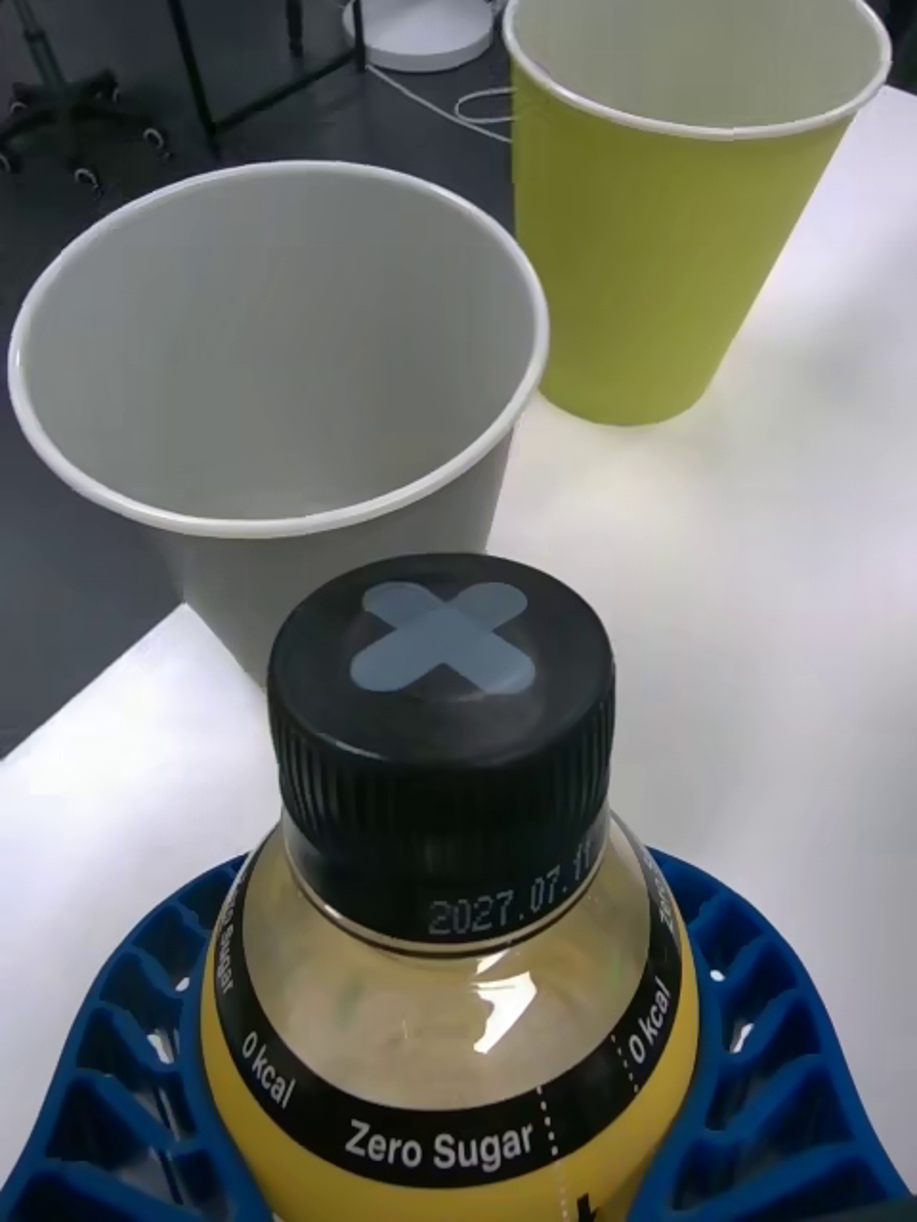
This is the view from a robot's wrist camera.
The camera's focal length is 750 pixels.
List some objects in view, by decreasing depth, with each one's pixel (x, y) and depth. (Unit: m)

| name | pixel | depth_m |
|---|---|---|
| white round base | [400, 35] | 2.177 |
| office chair | [60, 104] | 1.927 |
| gray paper cup | [295, 375] | 0.428 |
| green paper cup | [667, 153] | 0.367 |

